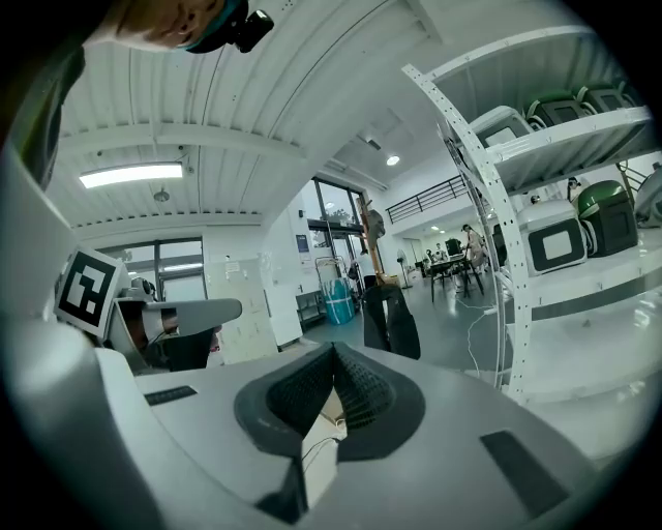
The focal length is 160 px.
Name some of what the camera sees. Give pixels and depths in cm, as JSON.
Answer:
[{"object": "bag", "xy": [390, 320], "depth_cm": 81.8}]

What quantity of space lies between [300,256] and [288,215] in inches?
42.03

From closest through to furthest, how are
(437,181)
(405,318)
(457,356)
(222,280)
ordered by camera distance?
1. (405,318)
2. (457,356)
3. (222,280)
4. (437,181)

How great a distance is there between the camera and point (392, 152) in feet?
16.152

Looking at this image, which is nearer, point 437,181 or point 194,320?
point 194,320

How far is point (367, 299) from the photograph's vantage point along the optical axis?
0.923 meters

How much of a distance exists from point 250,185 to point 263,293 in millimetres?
1812

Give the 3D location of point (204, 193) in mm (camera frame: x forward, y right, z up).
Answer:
(1939, -2026, 1150)

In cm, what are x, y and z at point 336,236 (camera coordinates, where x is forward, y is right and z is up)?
(514.9, 14.2, 97.2)

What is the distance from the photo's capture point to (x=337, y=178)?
5.362 meters

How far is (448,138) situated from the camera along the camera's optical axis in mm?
711

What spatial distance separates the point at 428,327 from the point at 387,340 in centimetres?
143.2

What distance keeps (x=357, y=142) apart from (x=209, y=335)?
19.931 feet

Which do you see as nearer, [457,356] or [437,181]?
[457,356]

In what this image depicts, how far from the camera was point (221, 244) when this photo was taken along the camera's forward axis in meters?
2.636

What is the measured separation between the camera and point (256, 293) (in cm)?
250.6

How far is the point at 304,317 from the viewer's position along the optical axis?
336.3 centimetres

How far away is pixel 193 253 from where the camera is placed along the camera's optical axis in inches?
96.50
